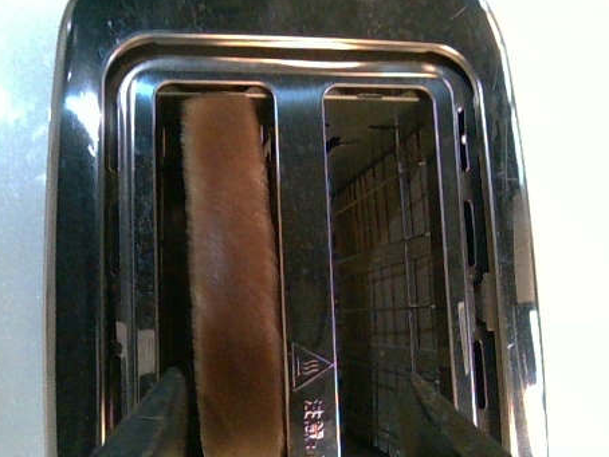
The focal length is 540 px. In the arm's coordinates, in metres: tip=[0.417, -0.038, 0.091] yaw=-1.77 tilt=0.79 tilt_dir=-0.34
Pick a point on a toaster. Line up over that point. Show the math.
Toaster: at (283, 24)
Going straight down, the gripper lands at: (249, 395)
Gap right in the picture: about 0.008 m
Gap up in the picture: about 0.114 m
Picture right, in the arm's axes = (cos(yaw), sin(yaw)) = (cos(-1.77), sin(-1.77)) = (-0.198, -0.980)
Picture up, in the arm's axes = (-sin(yaw), cos(yaw)) = (0.980, -0.198)
Move = gap right * picture right + gap up * picture up = 0.008 * (-0.198, -0.980) + 0.114 * (0.980, -0.198) = (0.110, -0.030) m
Target = tip + move = (0.417, -0.038) + (0.110, -0.030) = (0.527, -0.068) m
Distance to move = sqrt(0.110^2 + (-0.030)^2) = 0.114 m
Lined up before moving (within 0.02 m)? 0.114 >= 0.02, so no
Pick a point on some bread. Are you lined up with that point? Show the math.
Bread: at (228, 278)
Going straight down, the gripper lands at: (249, 395)
Gap right in the picture: about -0.007 m
Gap up in the picture: about 0.032 m
Picture right, in the arm's axes = (cos(yaw), sin(yaw)) = (cos(-1.77), sin(-1.77)) = (-0.198, -0.980)
Picture up, in the arm's axes = (-sin(yaw), cos(yaw)) = (0.980, -0.198)
Move = gap right * picture right + gap up * picture up = -0.007 * (-0.198, -0.980) + 0.032 * (0.980, -0.198) = (0.033, 0.001) m
Target = tip + move = (0.417, -0.038) + (0.033, 0.001) = (0.450, -0.037) m
Distance to move = sqrt(0.033^2 + 0.001^2) = 0.033 m
Lined up (within 0.02 m)? 0.033 >= 0.02, so no
